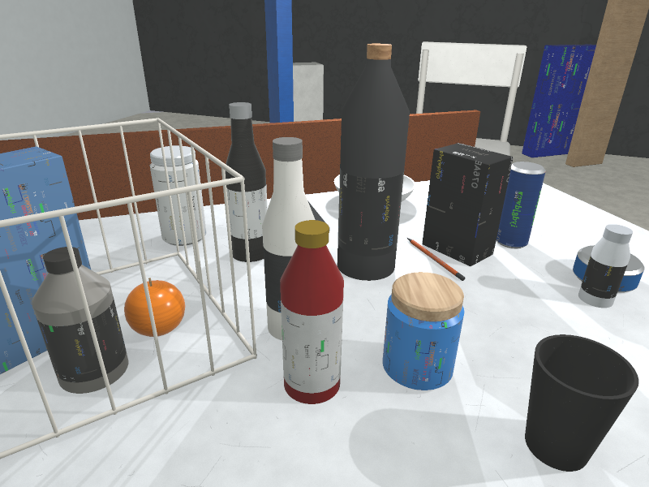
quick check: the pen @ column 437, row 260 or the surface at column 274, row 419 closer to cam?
surface at column 274, row 419

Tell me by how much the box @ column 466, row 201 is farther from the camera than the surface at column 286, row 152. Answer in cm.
22.2

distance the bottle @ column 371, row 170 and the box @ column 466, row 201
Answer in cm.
17.4

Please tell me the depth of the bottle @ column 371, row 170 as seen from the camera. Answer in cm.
58.8

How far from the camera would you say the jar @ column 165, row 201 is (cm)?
71.2

